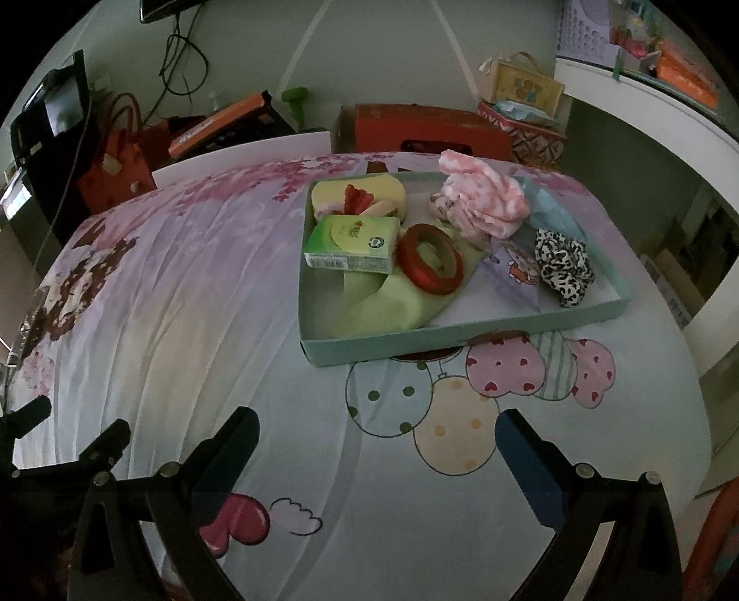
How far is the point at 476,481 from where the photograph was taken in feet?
0.457

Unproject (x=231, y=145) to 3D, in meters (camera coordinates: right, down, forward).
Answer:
(-0.286, -0.361, 0.432)

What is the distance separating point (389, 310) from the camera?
198mm

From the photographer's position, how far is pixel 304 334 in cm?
17.7

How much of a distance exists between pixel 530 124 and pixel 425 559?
0.772 metres

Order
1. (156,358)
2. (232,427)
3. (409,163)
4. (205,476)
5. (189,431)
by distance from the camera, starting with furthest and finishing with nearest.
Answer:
(409,163) > (156,358) > (189,431) > (232,427) > (205,476)

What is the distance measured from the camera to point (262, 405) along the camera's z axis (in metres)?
0.169

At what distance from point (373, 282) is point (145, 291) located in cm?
25.0

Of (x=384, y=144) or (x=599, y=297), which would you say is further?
(x=384, y=144)

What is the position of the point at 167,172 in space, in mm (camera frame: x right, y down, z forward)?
(-434, -323, 413)

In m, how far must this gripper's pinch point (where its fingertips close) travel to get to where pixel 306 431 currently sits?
0.059

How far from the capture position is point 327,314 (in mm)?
212

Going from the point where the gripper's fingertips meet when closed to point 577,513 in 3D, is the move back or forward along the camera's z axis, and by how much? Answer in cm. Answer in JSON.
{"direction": "back", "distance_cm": 8.3}

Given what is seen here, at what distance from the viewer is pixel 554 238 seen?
0.214m

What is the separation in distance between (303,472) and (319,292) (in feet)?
0.452

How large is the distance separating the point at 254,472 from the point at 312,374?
75 millimetres

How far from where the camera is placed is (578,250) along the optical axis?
0.192m

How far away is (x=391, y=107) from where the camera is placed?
21.26 inches

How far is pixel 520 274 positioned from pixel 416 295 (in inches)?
3.16

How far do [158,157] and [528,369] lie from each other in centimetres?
76.0

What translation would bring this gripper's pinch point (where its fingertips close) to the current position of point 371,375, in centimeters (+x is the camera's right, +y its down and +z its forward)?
(-0.3, -0.4, 5.4)

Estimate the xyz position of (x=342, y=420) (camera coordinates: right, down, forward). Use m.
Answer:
(-0.019, 0.057, 0.165)

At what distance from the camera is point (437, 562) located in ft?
0.366

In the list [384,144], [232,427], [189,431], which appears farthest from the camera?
[384,144]

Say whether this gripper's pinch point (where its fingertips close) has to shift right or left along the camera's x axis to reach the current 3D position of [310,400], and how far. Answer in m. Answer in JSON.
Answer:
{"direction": "left", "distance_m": 0.041}

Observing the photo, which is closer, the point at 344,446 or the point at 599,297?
the point at 344,446

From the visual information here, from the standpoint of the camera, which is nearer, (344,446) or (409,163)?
(344,446)
